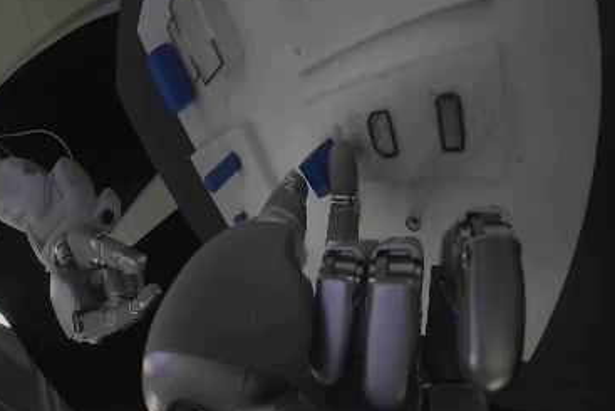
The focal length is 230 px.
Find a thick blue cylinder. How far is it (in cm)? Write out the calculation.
Location: (230, 165)
Opposite edges: (206, 188), (237, 157)
Size in the image = sqrt((237 - 206)**2 + (188 - 157)**2) = 44 px
Actual size ~ 3.8 cm
Distance from the camera = focal length * actual size / size in the image = 230 * 3.8 / 44 = 19.9 cm
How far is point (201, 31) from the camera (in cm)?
14.4
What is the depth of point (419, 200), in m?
0.138
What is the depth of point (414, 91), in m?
0.097
